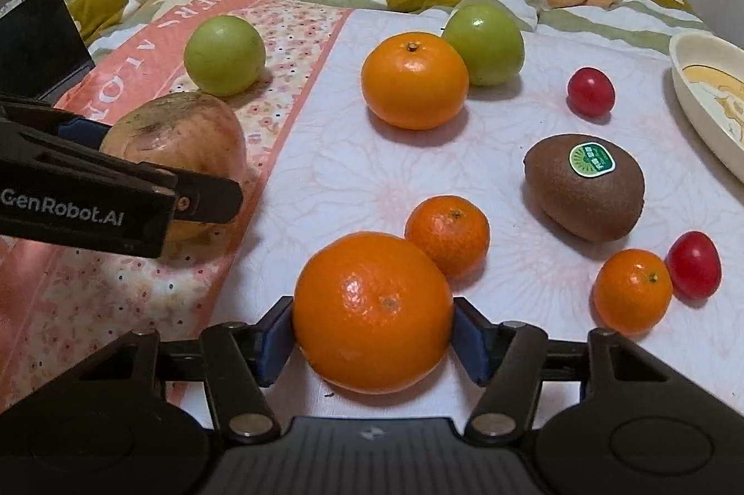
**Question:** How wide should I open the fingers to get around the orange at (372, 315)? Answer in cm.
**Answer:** 4.9cm

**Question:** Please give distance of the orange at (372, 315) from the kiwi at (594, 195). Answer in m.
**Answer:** 0.113m

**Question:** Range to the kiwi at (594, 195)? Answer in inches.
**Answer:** 6.4in

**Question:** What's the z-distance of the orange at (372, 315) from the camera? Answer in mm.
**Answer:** 114mm

